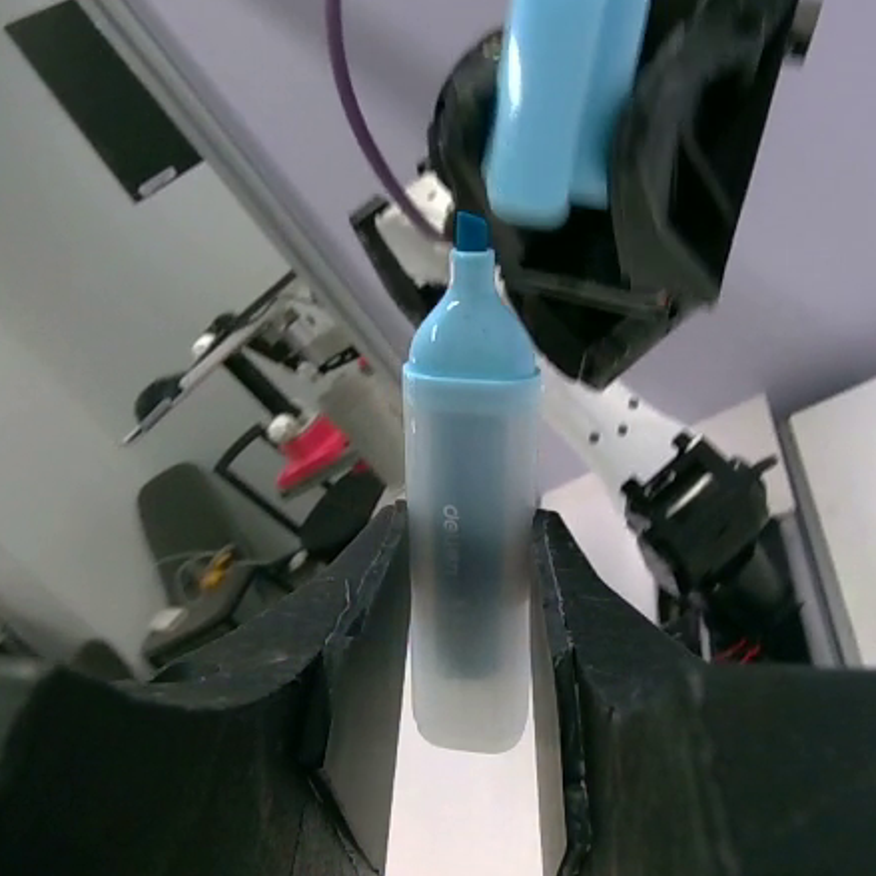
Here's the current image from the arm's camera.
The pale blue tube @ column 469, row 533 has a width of 23 millimetres.
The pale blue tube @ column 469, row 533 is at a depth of 139 millimetres.
